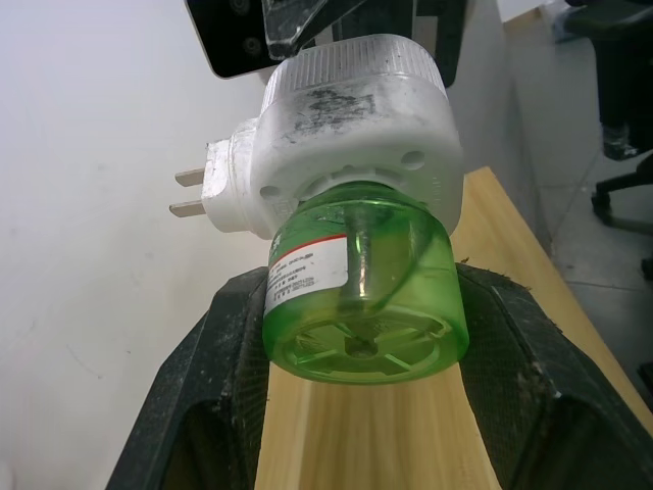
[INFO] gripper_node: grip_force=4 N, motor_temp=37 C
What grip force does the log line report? 4 N
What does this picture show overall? A black gripper holds a white plug-in device with a translucent green bottle attached, above a wooden surface beside a pale wall.
Depth estimate for the surface at column 410, row 330, please. (Unit: centimetres) ~7.3 cm
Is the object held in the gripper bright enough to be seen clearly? Yes, it is well lit and easy to see.
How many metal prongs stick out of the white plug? Two
